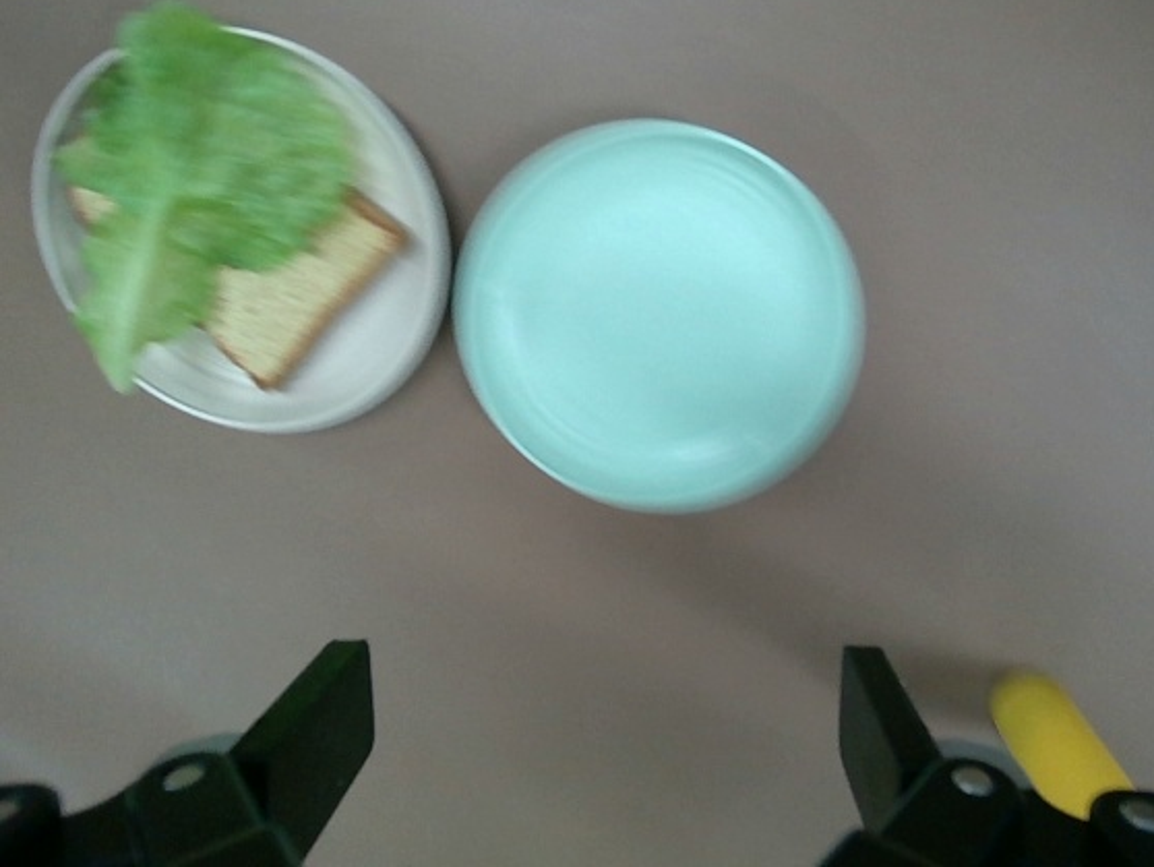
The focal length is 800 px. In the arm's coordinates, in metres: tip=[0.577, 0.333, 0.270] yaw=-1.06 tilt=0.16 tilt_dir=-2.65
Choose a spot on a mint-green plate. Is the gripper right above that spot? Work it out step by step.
Mint-green plate: at (658, 309)
Going straight down, the gripper lands at: (642, 346)
Error right in the picture ~ 0.009 m
Error up in the picture ~ 0.020 m
Picture right, in the arm's axes = (cos(yaw), sin(yaw)) = (cos(-1.06), sin(-1.06)) = (0.489, -0.872)
Picture up, in the arm's axes = (-sin(yaw), cos(yaw)) = (0.872, 0.489)
Move = error right * picture right + error up * picture up = 0.009 * (0.489, -0.872) + 0.020 * (0.872, 0.489) = (0.022, 0.002) m
New position = tip + move = (0.577, 0.333) + (0.022, 0.002) = (0.599, 0.335) m
Distance to move = sqrt(0.022**2 + 0.002**2) = 0.022 m
Lined up (within 0.02 m)? 0.022 >= 0.02, so no
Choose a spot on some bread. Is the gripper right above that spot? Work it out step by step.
Bread: at (269, 317)
Going straight down, the gripper lands at: (642, 346)
Error right in the picture ~ -0.189 m
Error up in the picture ~ 0.021 m
Picture right, in the arm's axes = (cos(yaw), sin(yaw)) = (cos(-1.06), sin(-1.06)) = (0.489, -0.872)
Picture up, in the arm's axes = (-sin(yaw), cos(yaw)) = (0.872, 0.489)
Move = error right * picture right + error up * picture up = -0.189 * (0.489, -0.872) + 0.021 * (0.872, 0.489) = (-0.074, 0.175) m
New position = tip + move = (0.577, 0.333) + (-0.074, 0.175) = (0.503, 0.508) m
Distance to move = sqrt((-0.074)**2 + 0.175**2) = 0.190 m
Lined up (within 0.02 m)? 0.190 >= 0.02, so no
